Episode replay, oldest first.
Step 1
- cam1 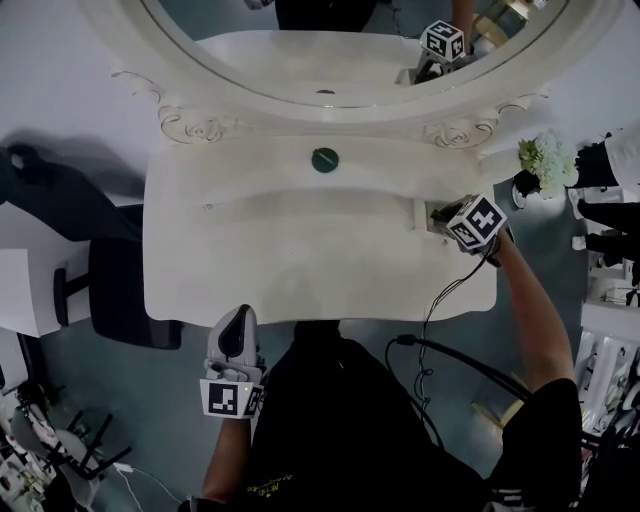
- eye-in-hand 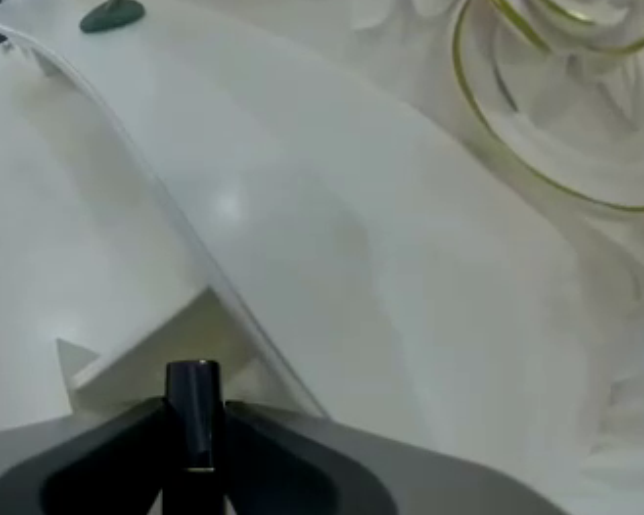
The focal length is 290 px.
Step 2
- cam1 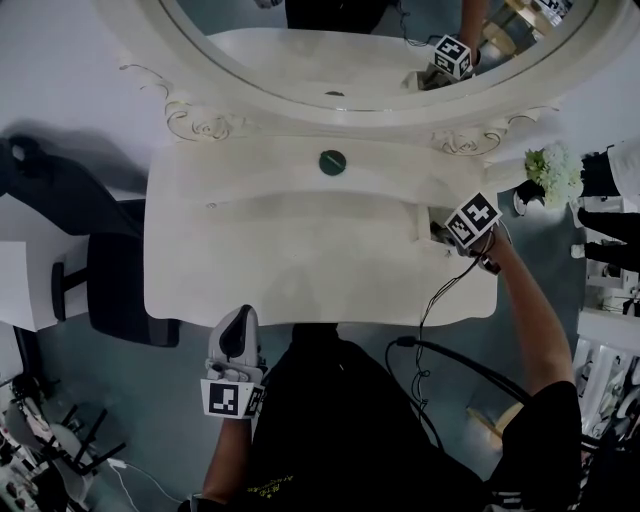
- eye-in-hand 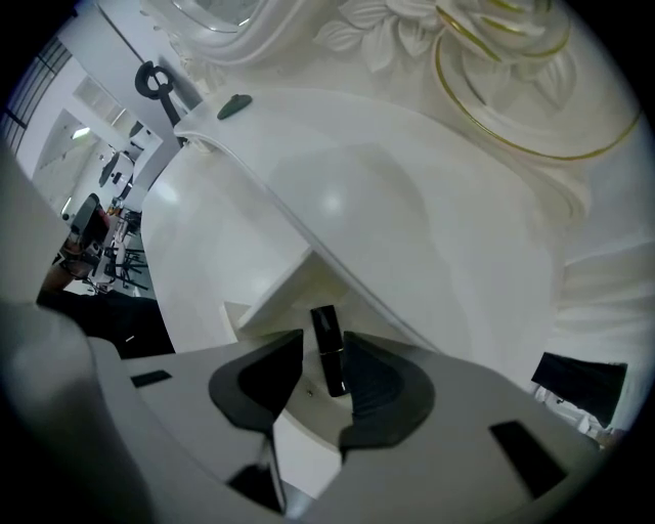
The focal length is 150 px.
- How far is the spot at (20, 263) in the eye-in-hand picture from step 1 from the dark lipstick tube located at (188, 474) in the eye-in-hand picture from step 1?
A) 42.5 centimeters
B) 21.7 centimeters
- B)
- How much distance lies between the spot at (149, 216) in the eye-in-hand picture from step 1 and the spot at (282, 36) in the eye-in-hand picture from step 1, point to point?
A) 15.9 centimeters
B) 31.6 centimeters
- A)
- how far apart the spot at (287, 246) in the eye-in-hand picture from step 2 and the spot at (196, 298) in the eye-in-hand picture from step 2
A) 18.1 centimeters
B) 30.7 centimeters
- A)
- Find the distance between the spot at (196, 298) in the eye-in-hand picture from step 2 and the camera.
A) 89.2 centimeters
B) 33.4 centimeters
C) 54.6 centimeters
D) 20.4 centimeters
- D)
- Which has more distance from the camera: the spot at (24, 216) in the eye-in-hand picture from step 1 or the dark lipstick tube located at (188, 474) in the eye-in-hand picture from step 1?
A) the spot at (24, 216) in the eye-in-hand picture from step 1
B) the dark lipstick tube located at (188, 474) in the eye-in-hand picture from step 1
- A)
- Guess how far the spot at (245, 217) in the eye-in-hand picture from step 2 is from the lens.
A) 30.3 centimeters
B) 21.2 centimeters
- B)
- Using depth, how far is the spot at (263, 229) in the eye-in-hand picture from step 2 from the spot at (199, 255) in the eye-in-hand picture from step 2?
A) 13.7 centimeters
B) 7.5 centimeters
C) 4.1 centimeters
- A)
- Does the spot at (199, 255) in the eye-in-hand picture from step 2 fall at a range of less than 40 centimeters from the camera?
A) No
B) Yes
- B)
